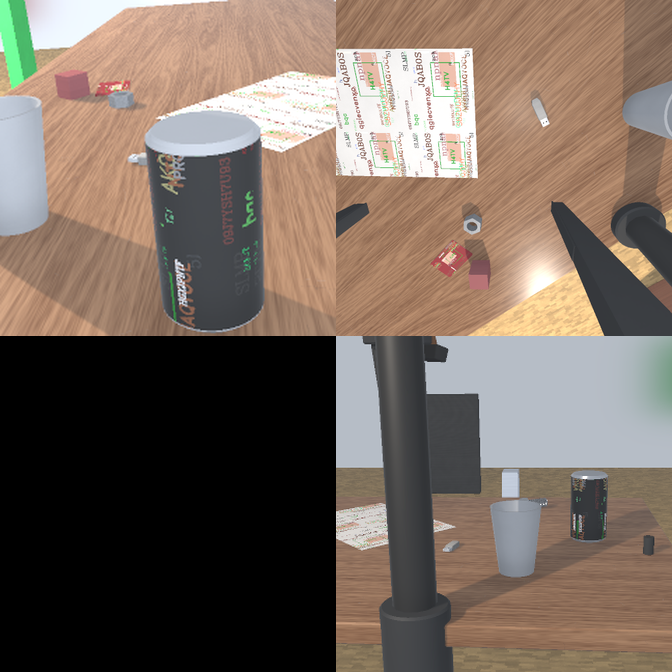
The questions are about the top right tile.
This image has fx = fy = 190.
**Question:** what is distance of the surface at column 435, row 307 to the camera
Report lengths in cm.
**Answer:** roughly 44.9 centimeters

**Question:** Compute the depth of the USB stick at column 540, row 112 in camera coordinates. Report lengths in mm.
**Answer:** roughly 295 millimeters

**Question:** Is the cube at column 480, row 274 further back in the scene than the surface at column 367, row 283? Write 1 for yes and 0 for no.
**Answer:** 0

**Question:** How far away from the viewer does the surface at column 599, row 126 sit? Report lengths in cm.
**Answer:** roughly 30.5 centimeters

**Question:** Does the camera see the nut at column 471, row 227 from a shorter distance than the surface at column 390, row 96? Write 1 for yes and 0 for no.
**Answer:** 0

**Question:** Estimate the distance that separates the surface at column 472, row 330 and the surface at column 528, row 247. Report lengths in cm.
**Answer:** roughly 28.8 centimeters

